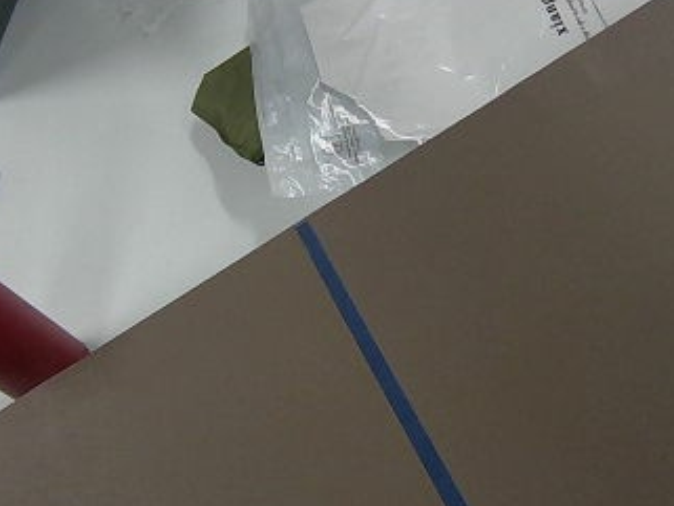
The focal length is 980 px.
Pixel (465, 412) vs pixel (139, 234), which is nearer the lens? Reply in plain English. Should be pixel (465, 412).
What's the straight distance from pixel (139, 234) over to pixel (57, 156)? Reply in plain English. I'd say 5.9 inches.
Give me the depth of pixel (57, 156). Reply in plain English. It's 36.5 inches away.
